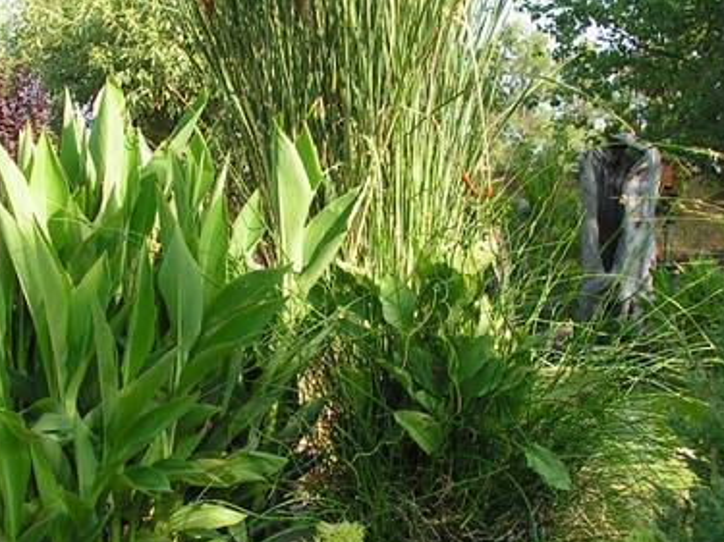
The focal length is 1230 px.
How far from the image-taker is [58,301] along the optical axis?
10.1ft

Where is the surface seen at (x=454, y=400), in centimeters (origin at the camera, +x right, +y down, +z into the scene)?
(24, 33, 314)

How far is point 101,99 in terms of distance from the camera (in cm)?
370

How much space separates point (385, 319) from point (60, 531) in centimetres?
98

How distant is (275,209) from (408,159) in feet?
1.51

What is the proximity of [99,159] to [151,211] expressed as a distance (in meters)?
0.34

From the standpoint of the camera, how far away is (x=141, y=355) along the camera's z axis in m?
3.14

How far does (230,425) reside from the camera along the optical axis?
341 centimetres

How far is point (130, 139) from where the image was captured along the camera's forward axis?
11.9 feet

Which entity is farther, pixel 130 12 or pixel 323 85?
pixel 130 12

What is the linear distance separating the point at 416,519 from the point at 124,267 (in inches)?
40.9

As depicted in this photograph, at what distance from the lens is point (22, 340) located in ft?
10.9

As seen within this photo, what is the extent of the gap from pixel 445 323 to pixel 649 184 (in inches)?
104

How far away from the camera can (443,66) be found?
3.94 m

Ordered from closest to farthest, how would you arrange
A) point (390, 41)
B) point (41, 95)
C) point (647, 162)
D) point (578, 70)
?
point (390, 41) < point (647, 162) < point (41, 95) < point (578, 70)

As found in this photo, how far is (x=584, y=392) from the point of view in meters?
3.21

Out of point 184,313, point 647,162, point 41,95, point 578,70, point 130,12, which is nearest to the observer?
point 184,313

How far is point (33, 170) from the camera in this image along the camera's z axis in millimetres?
3380

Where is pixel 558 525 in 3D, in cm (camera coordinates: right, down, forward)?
(53, 68, 324)

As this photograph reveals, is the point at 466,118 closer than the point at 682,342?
No

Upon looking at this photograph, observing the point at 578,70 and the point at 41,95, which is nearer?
the point at 41,95

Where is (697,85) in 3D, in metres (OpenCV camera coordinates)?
(5.16, -2.84, 19.00)

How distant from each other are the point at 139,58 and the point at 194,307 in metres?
14.3
